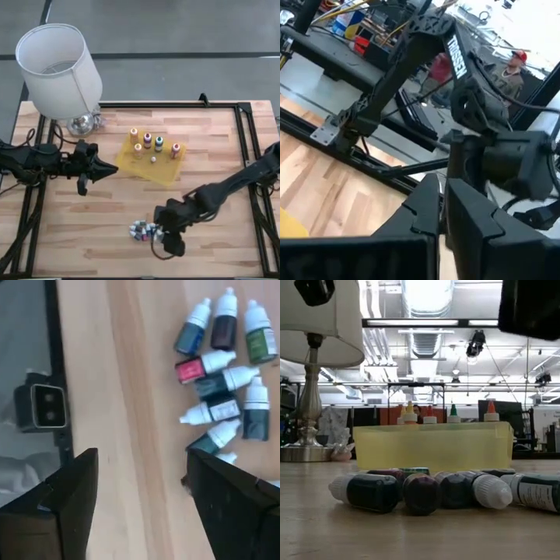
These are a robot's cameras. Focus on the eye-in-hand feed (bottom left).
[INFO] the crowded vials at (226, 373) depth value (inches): 7.9
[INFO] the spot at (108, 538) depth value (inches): 10.0
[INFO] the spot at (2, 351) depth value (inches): 58.6
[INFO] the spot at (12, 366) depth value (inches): 57.1
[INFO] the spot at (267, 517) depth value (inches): 2.5
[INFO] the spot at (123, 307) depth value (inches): 9.9
